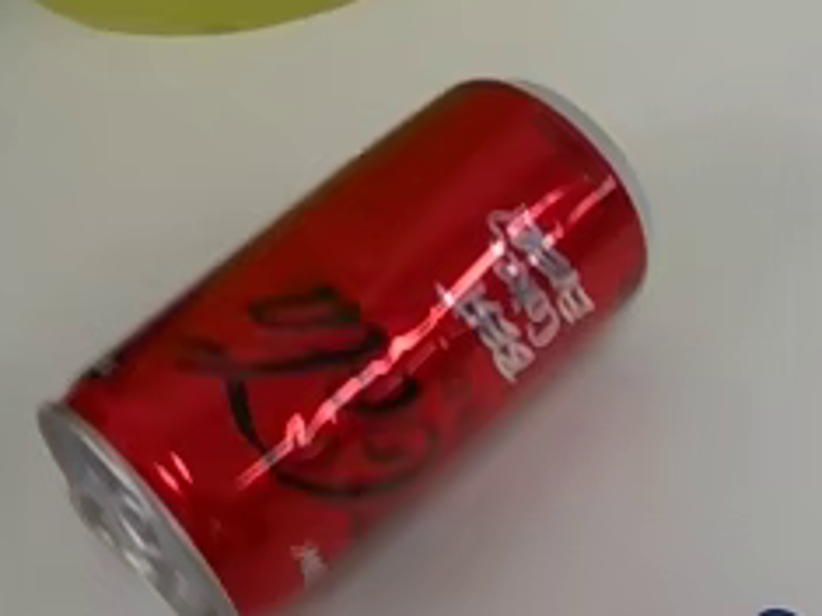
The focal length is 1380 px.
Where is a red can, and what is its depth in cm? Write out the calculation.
Pixel: (246, 442)
Opposite edges: (264, 235), (453, 451)
Apparent span = sqrt((453 - 264)^2 + (451 - 235)^2) = 287 px
Physical span ≈ 4.8 cm
Distance from the camera = focal length * physical span / apparent span = 1380 * 4.8 / 287 = 23.1 cm
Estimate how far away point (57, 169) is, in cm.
33.0
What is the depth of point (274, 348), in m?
0.22
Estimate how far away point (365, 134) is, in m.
0.32
